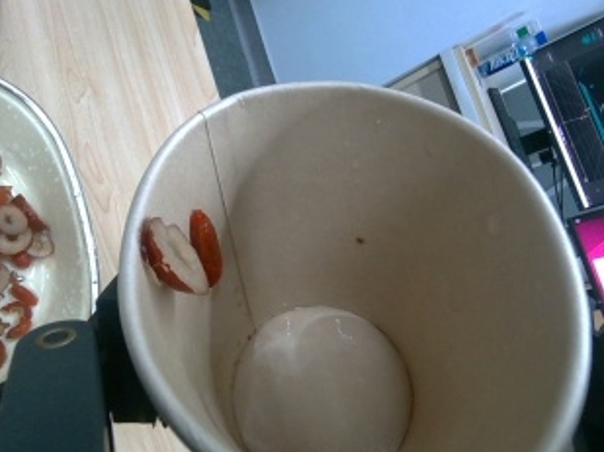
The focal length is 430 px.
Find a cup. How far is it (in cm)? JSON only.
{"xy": [352, 274], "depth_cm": 14.3}
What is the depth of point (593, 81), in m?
1.39
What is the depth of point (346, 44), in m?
1.50
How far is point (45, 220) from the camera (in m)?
0.20
